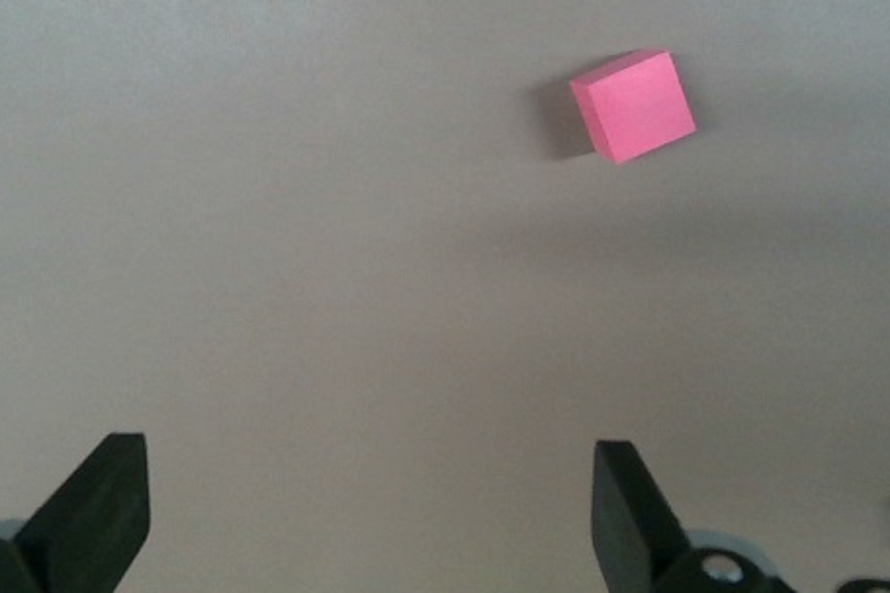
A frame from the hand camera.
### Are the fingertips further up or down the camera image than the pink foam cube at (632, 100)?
Down

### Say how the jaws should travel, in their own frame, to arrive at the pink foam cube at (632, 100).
155 millimeters right / 96 millimeters up / 361 millimeters forward

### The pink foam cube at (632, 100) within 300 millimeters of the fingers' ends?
No

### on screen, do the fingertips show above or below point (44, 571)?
Above

